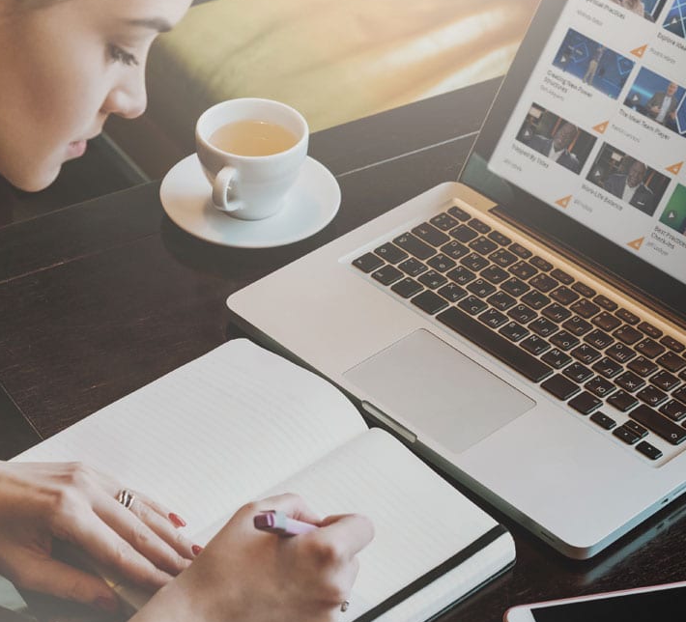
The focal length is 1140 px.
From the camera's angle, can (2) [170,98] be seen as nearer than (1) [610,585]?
No

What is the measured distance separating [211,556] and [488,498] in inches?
8.2

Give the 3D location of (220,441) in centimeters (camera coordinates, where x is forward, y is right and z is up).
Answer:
(81, -9, -9)

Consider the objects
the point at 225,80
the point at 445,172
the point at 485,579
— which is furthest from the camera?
the point at 225,80

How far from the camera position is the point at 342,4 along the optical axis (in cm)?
178

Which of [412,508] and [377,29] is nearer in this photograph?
[412,508]

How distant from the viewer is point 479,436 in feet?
2.71

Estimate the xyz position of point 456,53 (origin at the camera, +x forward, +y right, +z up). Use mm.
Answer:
(1685, 167, 379)

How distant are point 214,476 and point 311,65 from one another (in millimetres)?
979

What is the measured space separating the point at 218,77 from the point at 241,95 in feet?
0.18

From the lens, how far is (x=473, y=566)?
0.72 m

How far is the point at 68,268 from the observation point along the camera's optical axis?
3.21ft

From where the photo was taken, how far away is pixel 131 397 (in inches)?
33.1

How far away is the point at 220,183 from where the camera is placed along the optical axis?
982 millimetres

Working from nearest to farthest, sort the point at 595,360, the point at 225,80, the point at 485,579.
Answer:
the point at 485,579
the point at 595,360
the point at 225,80

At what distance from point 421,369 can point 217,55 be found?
92 centimetres

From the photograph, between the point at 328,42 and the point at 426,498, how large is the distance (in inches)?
41.9

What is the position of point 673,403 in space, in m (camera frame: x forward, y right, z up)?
(0.85, 0.25, -0.07)

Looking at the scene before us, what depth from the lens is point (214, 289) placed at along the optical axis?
968mm

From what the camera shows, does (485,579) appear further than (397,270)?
No

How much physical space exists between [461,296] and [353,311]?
0.09 meters

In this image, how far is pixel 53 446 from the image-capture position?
31.6 inches

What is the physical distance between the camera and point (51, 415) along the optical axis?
845 mm
